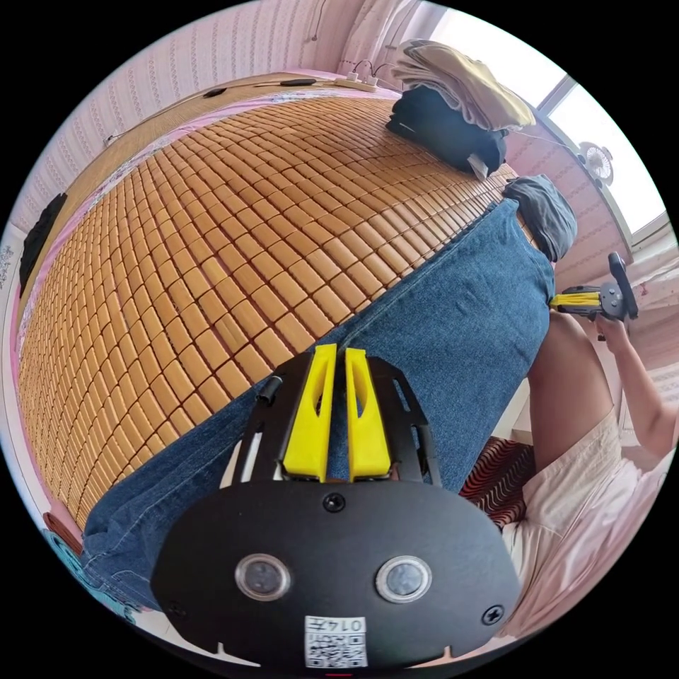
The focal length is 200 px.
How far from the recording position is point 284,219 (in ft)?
0.709

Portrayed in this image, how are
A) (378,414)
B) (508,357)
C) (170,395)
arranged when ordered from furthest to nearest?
1. (508,357)
2. (170,395)
3. (378,414)

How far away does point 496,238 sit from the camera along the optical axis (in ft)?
0.876

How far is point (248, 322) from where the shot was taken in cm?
18.5

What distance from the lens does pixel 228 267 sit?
19.3 cm

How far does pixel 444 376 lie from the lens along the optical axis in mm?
196

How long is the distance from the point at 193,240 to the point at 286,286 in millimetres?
149

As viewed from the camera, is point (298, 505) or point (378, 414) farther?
point (378, 414)

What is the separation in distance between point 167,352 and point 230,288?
0.098 metres

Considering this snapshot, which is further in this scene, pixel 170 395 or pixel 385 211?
pixel 385 211

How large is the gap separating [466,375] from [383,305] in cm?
12.5

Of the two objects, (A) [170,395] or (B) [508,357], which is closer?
(A) [170,395]

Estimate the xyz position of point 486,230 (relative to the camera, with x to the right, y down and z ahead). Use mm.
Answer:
(253, -203, 262)

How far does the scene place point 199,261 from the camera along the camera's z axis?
186mm

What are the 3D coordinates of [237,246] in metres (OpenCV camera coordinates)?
(-0.127, -0.118, 0.200)

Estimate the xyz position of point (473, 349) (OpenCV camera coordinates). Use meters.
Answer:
(0.156, 0.004, 0.210)

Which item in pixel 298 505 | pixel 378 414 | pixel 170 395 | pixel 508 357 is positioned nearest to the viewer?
pixel 298 505

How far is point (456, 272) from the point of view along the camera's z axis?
22.6cm

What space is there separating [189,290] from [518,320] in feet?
1.476

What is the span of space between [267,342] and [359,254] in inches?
5.66

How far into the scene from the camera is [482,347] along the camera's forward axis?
213 millimetres

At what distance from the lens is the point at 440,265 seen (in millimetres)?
223

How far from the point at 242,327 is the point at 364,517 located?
0.618 ft
